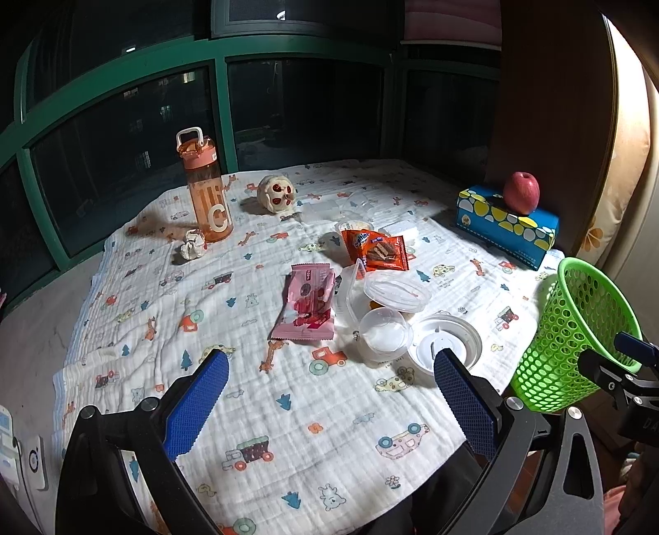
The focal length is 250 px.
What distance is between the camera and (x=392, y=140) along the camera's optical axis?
0.867 metres

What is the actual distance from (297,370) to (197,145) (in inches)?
15.33

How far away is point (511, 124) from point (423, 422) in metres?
0.643

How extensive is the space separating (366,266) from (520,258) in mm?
327

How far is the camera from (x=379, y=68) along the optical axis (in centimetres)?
66.5

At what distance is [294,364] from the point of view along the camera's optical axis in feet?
0.918

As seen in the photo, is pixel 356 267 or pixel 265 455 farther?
pixel 356 267

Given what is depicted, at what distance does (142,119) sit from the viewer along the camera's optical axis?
1.379 ft

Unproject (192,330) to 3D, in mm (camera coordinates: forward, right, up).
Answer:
(313, -189, -71)

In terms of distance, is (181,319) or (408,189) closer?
(181,319)

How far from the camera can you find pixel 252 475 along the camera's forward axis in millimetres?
180

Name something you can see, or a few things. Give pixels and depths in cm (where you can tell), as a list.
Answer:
- crumpled paper ball (192,244): 41.1 cm
- pink wrapper (307,307): 33.1 cm
- orange wrapper (377,249): 40.2 cm
- white lid (447,346)
- blue box (507,224): 39.5 cm
- white cloth (313,416): 23.1 cm

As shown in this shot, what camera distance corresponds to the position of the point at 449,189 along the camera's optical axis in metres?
0.684

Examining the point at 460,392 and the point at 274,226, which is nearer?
the point at 460,392

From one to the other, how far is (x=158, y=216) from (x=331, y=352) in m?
0.601

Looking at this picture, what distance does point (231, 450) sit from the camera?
0.199 metres

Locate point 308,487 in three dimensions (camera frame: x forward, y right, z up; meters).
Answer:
(0.172, -0.019, -0.187)

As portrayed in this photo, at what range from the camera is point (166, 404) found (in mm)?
65
